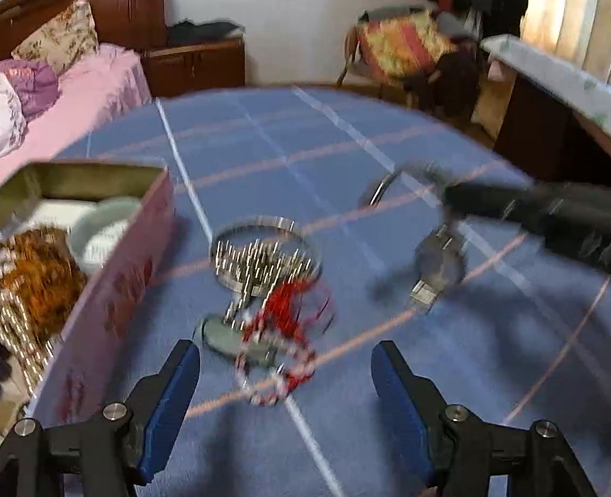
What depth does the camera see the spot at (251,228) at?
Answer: around 232mm
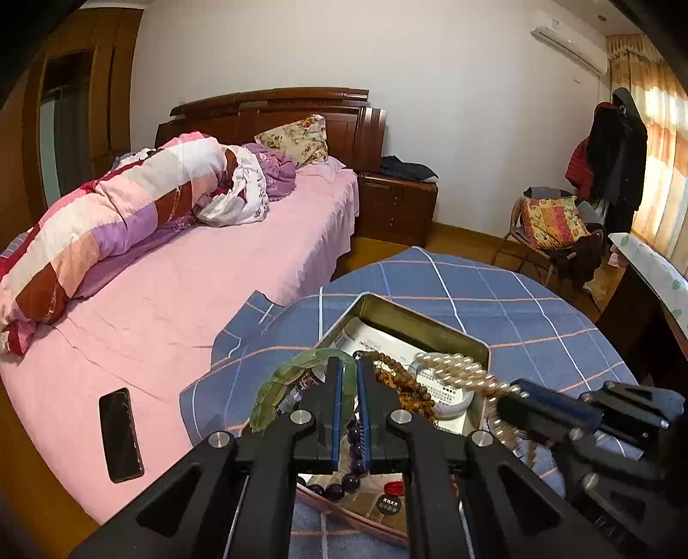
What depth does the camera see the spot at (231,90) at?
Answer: around 1558mm
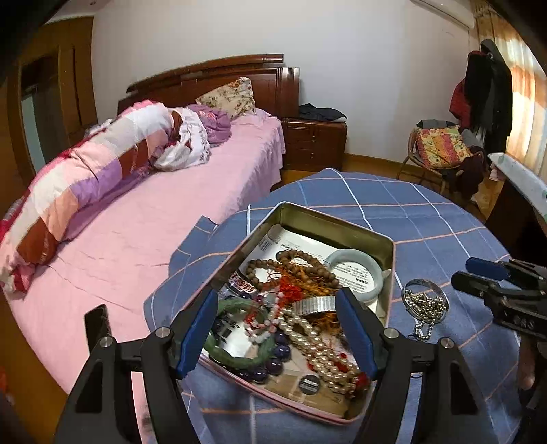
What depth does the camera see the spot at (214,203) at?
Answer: around 620mm
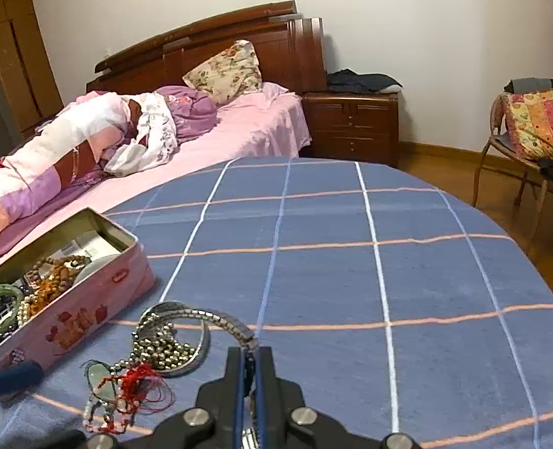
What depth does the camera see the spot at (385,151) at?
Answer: around 1642mm
